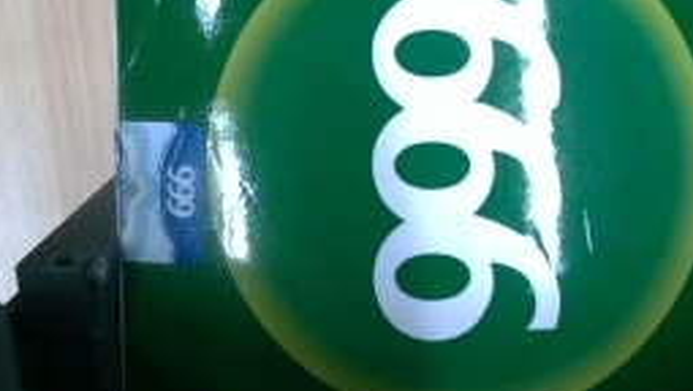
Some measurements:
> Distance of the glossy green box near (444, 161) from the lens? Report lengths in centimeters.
5.5 cm
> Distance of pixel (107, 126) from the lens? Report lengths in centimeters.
27.5 cm
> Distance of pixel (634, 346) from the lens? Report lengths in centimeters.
5.8 cm
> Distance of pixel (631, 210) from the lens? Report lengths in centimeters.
5.6 cm
